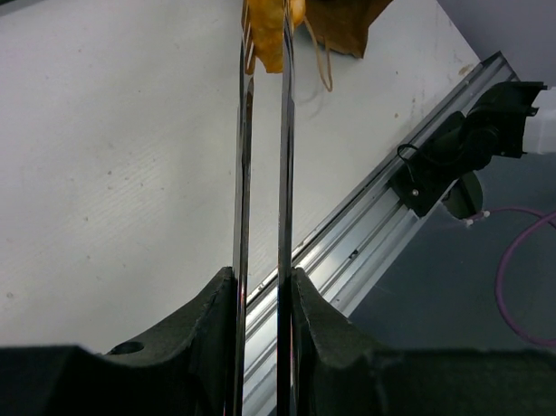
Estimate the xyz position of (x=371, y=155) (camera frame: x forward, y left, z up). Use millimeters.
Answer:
(483, -129, 73)

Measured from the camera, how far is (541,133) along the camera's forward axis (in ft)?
1.20

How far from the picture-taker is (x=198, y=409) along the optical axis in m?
0.07

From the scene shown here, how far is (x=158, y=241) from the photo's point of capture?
355mm

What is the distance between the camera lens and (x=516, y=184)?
58.8 centimetres

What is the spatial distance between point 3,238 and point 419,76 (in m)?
0.57

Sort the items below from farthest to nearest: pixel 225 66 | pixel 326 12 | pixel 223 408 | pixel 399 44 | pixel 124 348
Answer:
pixel 399 44 → pixel 326 12 → pixel 225 66 → pixel 223 408 → pixel 124 348

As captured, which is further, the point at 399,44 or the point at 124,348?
the point at 399,44

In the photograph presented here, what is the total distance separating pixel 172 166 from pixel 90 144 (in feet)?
0.26

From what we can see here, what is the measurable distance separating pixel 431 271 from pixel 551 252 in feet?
0.92

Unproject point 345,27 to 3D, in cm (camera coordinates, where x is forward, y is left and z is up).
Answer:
(49.3, -9.5, 25.4)

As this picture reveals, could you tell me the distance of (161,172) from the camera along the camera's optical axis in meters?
0.37

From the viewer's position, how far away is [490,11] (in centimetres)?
61.1

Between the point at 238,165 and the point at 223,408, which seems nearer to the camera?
the point at 223,408

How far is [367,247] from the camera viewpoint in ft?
1.46

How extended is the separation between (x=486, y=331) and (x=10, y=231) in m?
0.58

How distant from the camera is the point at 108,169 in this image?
1.157 ft

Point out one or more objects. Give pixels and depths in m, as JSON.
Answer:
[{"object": "loaf", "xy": [268, 23], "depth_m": 0.184}]
